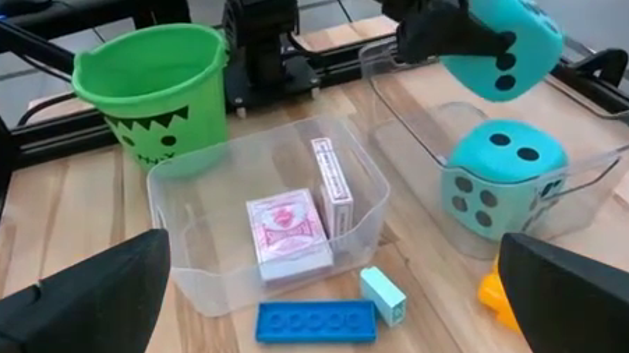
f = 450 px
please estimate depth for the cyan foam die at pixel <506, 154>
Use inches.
15.4 in
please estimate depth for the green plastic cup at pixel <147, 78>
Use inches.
22.3 in
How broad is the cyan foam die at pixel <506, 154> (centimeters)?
8.9 cm
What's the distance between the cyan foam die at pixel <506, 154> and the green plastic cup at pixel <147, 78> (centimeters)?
42.0 cm
